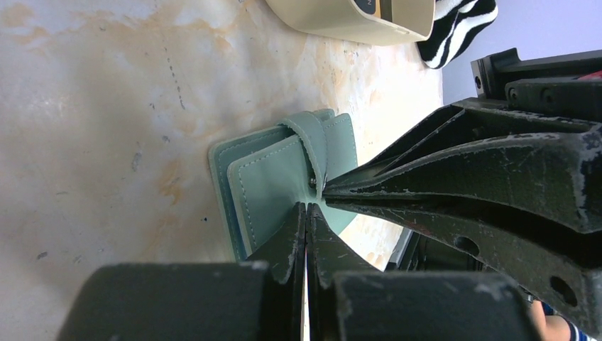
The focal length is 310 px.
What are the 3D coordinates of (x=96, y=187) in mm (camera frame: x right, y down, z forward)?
(-62, 5, 89)

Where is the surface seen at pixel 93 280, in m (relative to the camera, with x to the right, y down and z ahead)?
(-0.023, 0.012, 0.032)

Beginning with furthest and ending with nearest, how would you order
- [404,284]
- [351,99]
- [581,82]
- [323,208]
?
[351,99], [323,208], [581,82], [404,284]

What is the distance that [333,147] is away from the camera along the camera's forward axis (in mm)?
173

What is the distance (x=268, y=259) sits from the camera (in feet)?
0.26

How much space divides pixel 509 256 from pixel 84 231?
0.13 metres

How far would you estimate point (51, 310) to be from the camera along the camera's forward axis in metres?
0.08

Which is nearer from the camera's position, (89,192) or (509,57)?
(89,192)

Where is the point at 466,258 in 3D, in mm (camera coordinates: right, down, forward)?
(195, 107, 371)

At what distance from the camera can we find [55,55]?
0.08 m

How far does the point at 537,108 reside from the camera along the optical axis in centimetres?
9.0

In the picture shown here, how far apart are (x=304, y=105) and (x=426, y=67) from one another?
31.5 cm

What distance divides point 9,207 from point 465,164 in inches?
4.91

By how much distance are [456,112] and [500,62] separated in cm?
2.7

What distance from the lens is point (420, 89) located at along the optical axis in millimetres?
406

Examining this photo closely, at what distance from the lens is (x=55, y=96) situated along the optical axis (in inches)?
3.16

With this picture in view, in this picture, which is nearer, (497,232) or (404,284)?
(404,284)

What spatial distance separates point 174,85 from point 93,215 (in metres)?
0.05

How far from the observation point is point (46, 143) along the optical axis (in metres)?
0.08

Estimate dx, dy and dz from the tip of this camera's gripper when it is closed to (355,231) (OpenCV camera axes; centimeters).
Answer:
(4.0, 3.1, 10.0)

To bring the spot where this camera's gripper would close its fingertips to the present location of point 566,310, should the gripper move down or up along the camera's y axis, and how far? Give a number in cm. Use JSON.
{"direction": "down", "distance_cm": 1.7}

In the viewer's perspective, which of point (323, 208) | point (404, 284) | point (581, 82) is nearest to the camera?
point (404, 284)

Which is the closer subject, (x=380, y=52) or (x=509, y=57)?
(x=509, y=57)

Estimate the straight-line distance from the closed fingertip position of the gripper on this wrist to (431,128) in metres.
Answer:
0.07

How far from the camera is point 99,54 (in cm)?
8.8

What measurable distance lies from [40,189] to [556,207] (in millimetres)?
128

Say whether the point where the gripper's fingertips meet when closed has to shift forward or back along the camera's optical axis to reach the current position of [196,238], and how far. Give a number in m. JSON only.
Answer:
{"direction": "back", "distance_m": 0.029}
